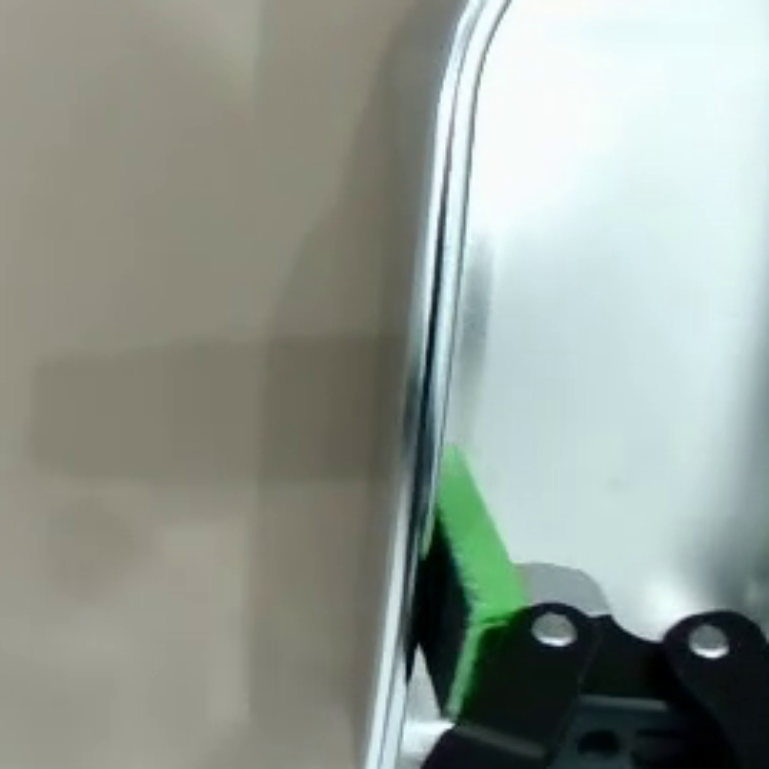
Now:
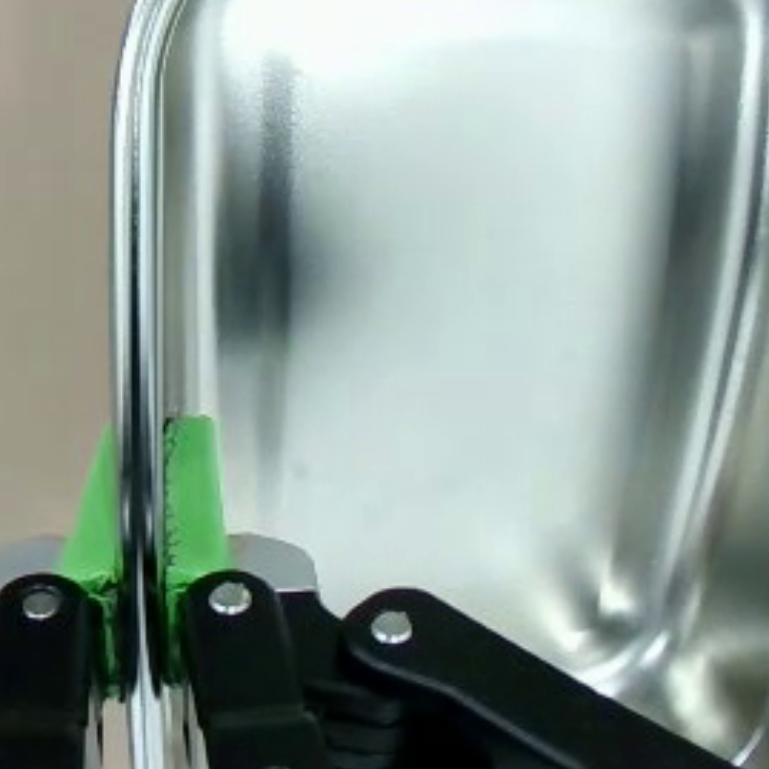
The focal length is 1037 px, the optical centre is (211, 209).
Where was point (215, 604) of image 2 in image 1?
on the gripper
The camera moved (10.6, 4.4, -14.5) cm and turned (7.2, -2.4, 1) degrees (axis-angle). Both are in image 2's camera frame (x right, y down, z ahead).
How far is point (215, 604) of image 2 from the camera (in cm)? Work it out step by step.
In image 1: it moves with the camera, so can't triangulate
Estimated depth ~ 10.5 cm
